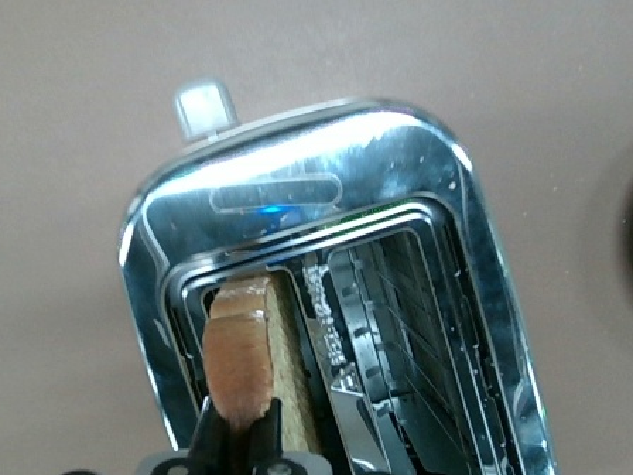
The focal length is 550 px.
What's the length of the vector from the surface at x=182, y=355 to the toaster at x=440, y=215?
About 115 mm
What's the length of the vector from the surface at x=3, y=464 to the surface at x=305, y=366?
About 311 mm
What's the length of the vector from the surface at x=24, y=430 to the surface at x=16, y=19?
About 298 mm
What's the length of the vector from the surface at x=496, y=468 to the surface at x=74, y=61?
About 352 mm
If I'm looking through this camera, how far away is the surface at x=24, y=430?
About 396 mm
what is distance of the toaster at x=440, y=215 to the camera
About 217 mm
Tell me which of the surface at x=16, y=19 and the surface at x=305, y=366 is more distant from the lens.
The surface at x=16, y=19
